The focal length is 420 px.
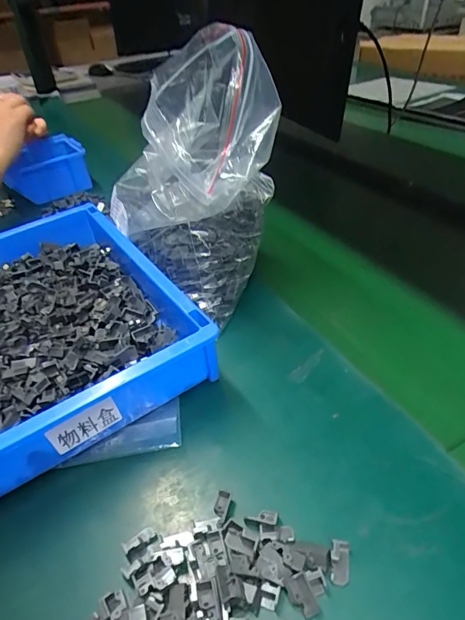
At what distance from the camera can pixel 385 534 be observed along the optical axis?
0.262 meters

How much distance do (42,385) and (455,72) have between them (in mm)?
1422

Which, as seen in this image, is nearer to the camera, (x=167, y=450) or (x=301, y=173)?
(x=167, y=450)

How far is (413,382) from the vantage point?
1.177 ft

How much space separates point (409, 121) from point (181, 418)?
0.770 metres

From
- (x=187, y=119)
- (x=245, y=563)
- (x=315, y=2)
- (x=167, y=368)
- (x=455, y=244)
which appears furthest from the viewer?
(x=455, y=244)

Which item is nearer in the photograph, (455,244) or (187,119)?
(187,119)

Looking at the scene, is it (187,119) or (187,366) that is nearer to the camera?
(187,366)

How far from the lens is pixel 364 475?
0.957ft

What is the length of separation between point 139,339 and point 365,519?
8.98 inches

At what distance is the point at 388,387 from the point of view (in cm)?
35.8

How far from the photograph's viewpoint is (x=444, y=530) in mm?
259

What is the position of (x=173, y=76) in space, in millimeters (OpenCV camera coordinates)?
(-60, -237, 423)

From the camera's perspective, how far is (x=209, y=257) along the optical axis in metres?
0.405

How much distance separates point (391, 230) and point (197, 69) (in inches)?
16.34

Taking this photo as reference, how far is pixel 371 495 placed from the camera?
0.922 feet

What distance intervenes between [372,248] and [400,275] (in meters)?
0.066

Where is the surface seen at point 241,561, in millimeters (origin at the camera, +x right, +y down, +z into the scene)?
(6, 150, 249)

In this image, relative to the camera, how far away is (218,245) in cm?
40.7

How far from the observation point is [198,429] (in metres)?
0.334

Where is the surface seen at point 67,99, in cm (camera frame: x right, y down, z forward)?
(-55.2, -70.4, 139.1)

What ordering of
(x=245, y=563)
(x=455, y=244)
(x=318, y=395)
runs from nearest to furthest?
(x=245, y=563), (x=318, y=395), (x=455, y=244)

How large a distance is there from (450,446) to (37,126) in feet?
2.530
